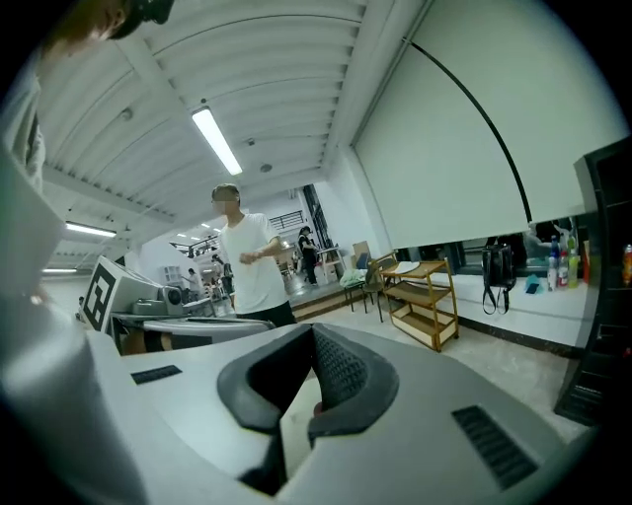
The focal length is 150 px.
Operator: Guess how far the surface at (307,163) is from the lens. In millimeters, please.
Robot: It's roughly 2860 mm from the lens.
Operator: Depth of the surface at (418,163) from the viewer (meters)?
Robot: It's 1.176 m away.
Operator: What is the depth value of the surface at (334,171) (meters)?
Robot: 2.722 m.
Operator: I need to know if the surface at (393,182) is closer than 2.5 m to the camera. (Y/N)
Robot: Y
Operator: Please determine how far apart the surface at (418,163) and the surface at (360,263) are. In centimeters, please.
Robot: approx 166.6 cm
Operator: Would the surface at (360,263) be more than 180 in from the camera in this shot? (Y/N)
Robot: N
